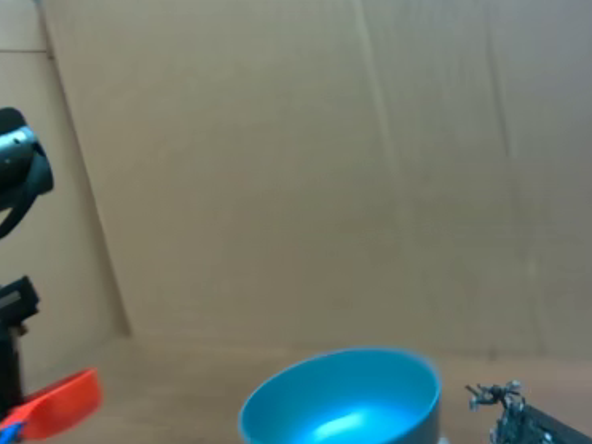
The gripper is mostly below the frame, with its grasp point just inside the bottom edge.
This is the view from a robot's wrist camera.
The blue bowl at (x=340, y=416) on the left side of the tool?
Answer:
nope
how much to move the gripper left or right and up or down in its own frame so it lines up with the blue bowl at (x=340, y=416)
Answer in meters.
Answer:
0.089 m right; 0.292 m down
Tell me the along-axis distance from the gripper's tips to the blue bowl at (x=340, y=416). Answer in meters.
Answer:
0.311 m
